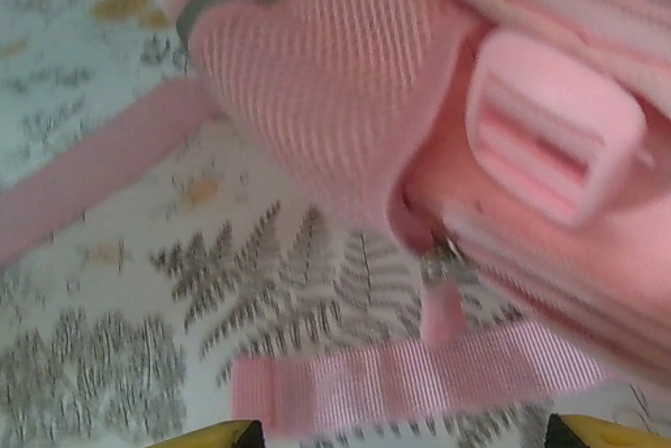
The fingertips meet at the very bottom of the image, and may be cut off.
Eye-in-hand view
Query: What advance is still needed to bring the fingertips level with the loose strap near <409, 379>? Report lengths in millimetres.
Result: 56 mm forward.
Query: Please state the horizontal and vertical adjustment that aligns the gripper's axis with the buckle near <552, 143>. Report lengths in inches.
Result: The sideways and vertical offset from the gripper's axis to the buckle near <552, 143> is 1.1 in to the right and 2.0 in up.
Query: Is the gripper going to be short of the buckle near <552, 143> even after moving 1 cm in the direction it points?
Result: yes
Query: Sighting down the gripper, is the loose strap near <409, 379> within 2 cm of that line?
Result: no
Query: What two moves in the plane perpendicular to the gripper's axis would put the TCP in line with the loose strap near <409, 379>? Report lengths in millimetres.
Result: It's 2 mm to the right and 32 mm down in the gripper's frame.
